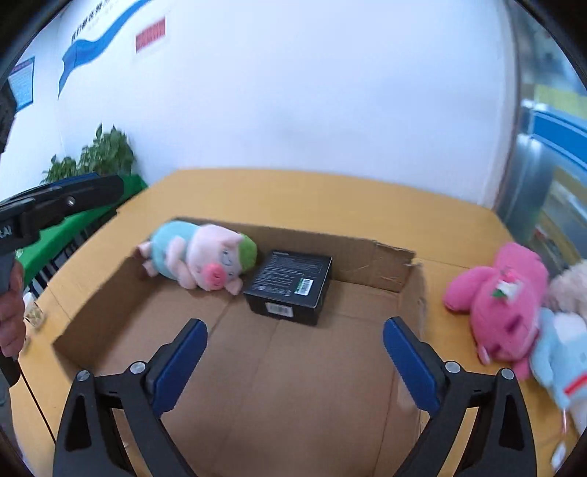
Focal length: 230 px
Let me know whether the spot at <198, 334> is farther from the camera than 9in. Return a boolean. False
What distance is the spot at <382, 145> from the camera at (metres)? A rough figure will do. Approximately 0.63m.
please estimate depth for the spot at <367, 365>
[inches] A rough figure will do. 10in from the camera.
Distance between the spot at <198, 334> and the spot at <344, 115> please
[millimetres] My estimate is 728mm.
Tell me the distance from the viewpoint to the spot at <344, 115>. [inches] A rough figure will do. Depth: 24in.
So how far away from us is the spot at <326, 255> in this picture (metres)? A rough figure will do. Roughly 0.34m.
